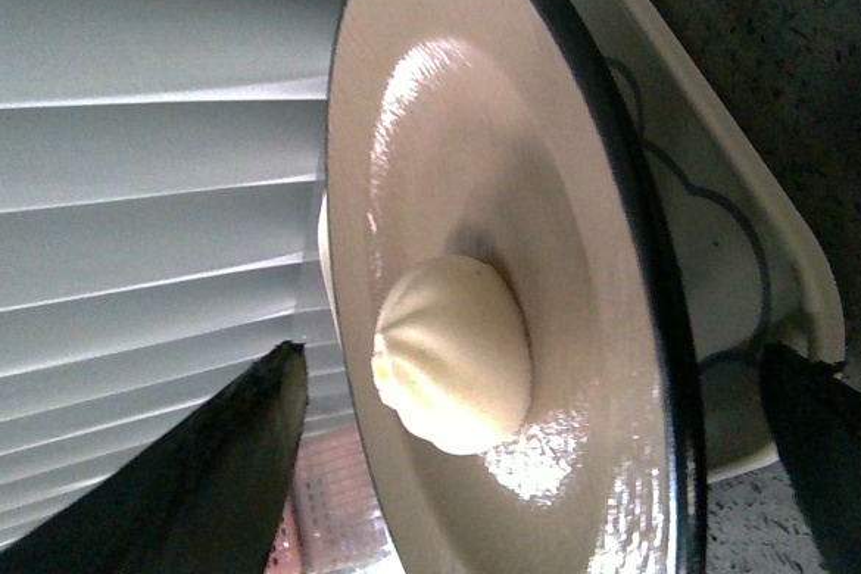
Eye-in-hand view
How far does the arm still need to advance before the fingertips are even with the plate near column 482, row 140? The plate near column 482, row 140 lies ahead of the gripper tips, along the gripper axis, by 8.6 centimeters.
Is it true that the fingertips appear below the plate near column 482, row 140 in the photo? Yes.
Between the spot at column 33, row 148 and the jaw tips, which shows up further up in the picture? The spot at column 33, row 148 is further up in the picture.
